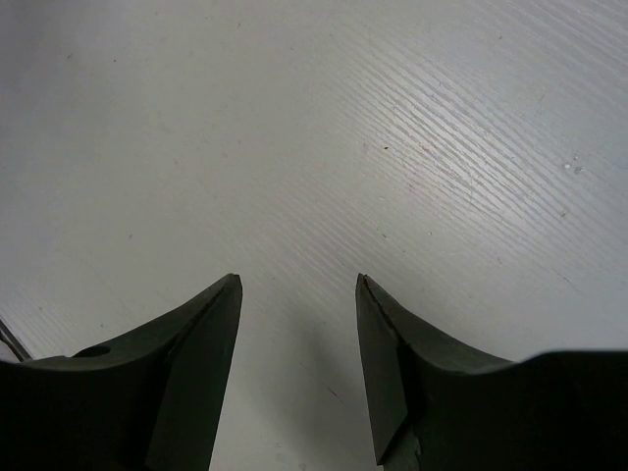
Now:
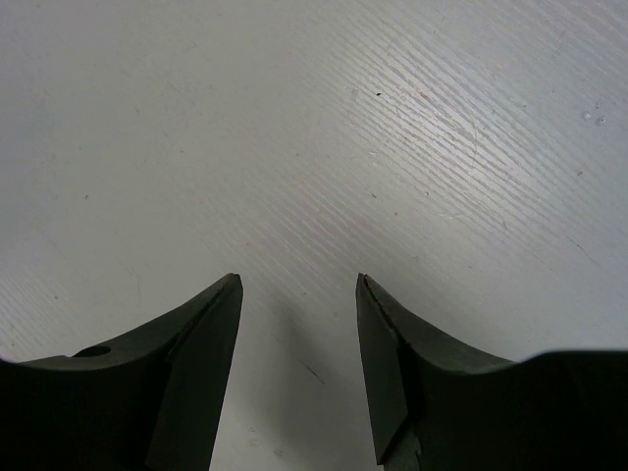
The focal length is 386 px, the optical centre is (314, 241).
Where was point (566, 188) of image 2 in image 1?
[552, 228]
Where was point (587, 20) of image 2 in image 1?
[562, 86]
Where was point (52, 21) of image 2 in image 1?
[104, 87]
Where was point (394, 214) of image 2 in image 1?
[403, 251]
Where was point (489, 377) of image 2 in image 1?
on the gripper
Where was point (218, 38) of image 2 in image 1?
[246, 101]
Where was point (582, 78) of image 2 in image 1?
[561, 134]
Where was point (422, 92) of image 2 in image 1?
[424, 146]
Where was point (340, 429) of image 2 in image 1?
[359, 444]
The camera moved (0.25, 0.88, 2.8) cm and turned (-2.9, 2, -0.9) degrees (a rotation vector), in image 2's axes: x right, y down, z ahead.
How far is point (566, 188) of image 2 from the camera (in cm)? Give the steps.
Match in image 1: (552, 228)
Lens distortion: small
Corrected for the turn = (552, 228) rotated by (2.9, -2, 0.9) degrees = (535, 212)
Shift in x = 535 - 566 = -31 px
Pixels from centre = 535 - 314 = 221 px
Depth = (focal length * move right - pixels from centre * move ahead) / shift = (386 * 0.25 - 221 * 2.8) / (-31) = (96.5 - 618.8) / (-31) = -522.3 / (-31) = 16.8 cm
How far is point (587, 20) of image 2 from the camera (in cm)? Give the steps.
Match in image 1: (562, 86)
Lens distortion: small
Corrected for the turn = (562, 86) rotated by (2.9, -2, 0.9) degrees = (551, 70)
Shift in y = 70 - 20 = 50 px
Pixels from centre = 70 - 241 = -171 px
Depth = (focal length * move down - pixels from centre * move ahead) / shift = (386 * 0.88 - (-171) * 2.8) / 50 = (339.68 - (-478.8)) / 50 = 818.48 / 50 = 16.4 cm
